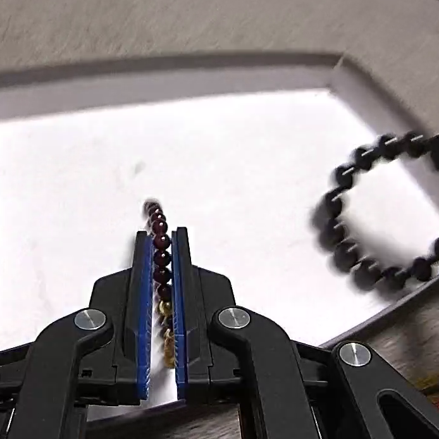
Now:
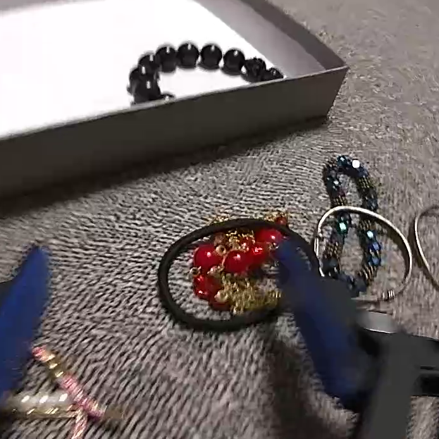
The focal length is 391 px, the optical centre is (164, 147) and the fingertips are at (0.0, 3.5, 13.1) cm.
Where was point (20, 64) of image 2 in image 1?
[201, 191]
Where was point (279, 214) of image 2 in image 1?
out of view
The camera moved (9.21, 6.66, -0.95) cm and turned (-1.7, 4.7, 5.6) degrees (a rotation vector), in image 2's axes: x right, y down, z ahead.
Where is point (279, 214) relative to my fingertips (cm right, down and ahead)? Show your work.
In image 1: out of view, so can't triangulate
Estimated depth ≈ 15.6 cm
Right of the camera ≈ 4.8 cm
Down from the camera ≈ 2.8 cm
From the fingertips = (right, down, depth) - fingertips = (4.8, 2.8, 15.6) - (0.0, 3.5, 13.1) = (4.8, -0.7, 2.5) cm
Between the fingers? no
